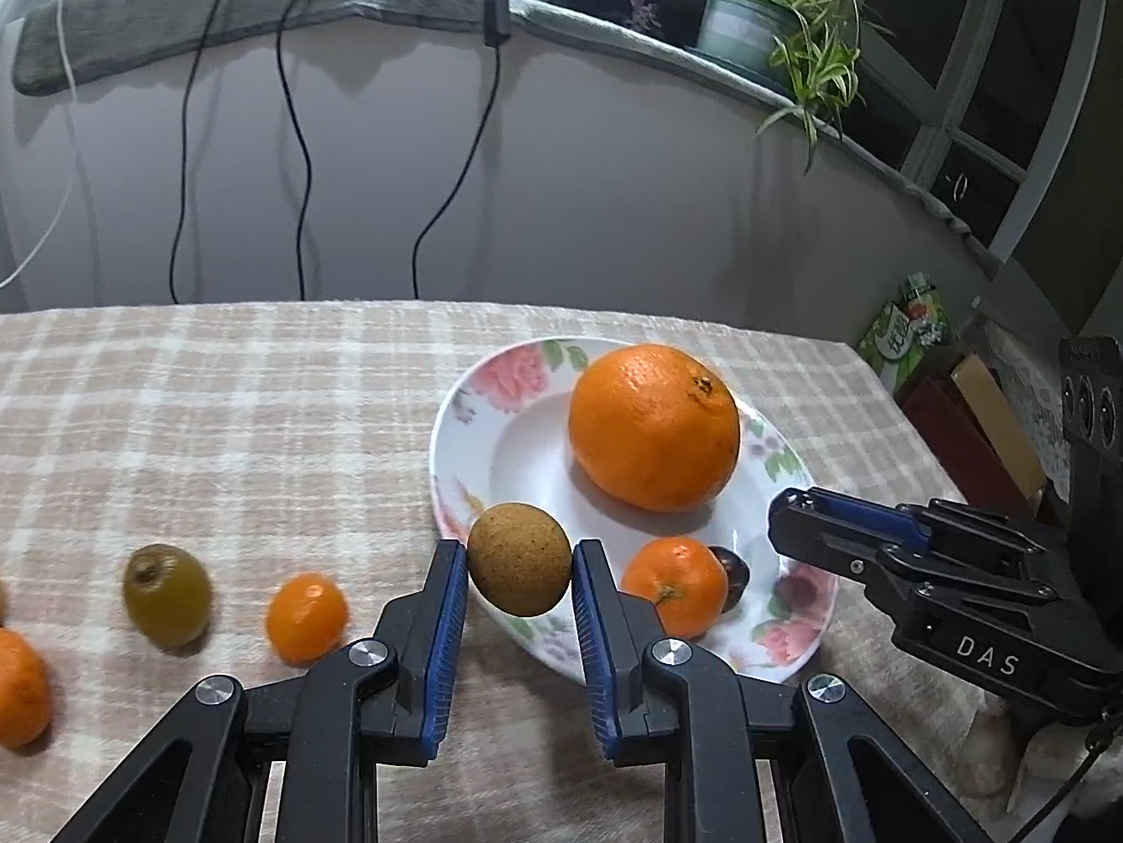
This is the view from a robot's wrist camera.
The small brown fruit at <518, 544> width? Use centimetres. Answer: 2 cm
